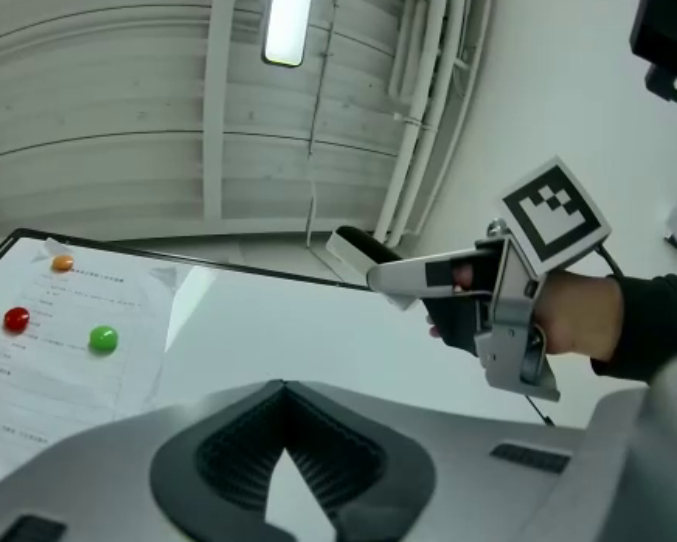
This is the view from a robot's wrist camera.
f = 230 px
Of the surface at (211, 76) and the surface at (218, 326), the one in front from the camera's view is the surface at (218, 326).
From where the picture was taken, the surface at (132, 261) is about 0.263 m away.
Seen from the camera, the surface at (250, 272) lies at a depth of 0.418 m.
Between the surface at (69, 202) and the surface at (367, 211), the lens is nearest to the surface at (69, 202).
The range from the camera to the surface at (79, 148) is 0.708 m.
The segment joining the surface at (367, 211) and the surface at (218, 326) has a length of 1.935 m.
